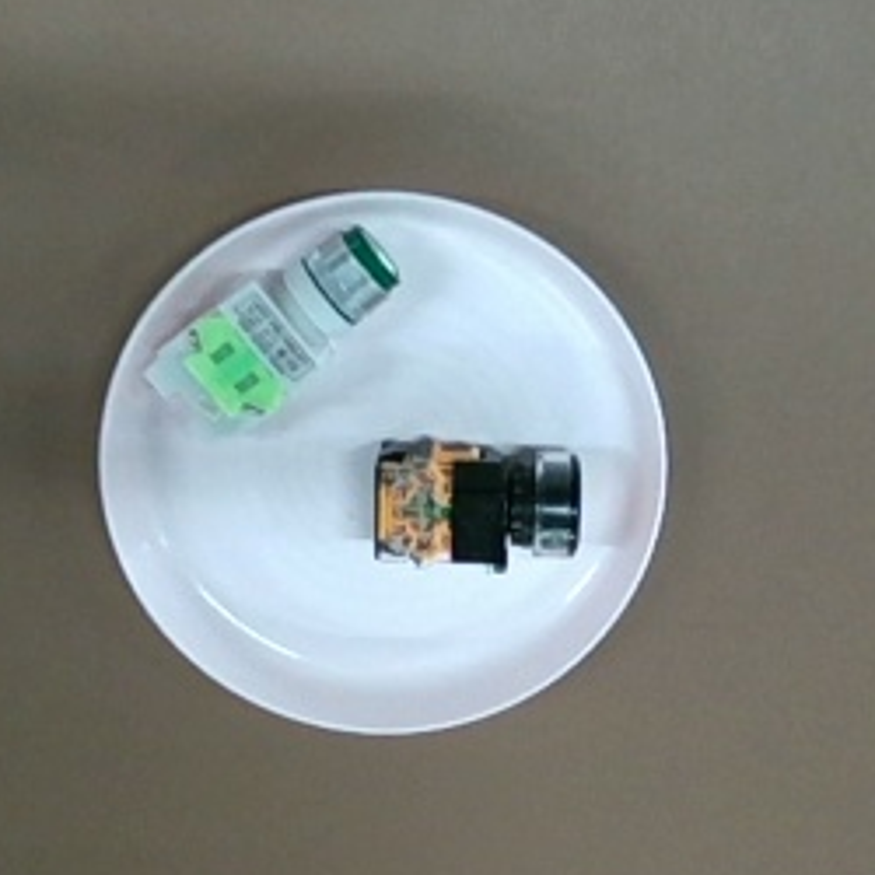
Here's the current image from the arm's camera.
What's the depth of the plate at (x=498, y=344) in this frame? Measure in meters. 0.449 m.
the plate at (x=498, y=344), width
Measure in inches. 7.3 in.
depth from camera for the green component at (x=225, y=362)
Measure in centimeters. 41.8 cm.
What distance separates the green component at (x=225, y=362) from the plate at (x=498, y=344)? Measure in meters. 0.090 m.
